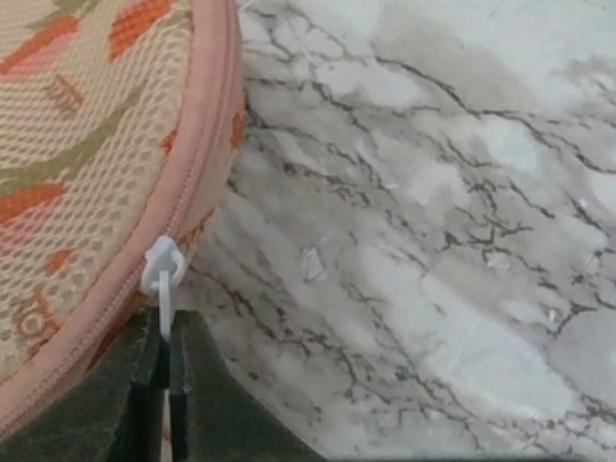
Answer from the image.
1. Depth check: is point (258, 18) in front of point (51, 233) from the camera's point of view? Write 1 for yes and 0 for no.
0
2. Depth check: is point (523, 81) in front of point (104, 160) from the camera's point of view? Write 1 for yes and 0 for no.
0
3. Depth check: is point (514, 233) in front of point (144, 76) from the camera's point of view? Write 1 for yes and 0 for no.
0
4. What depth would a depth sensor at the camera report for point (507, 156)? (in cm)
25.0
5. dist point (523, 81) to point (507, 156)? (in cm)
2.5
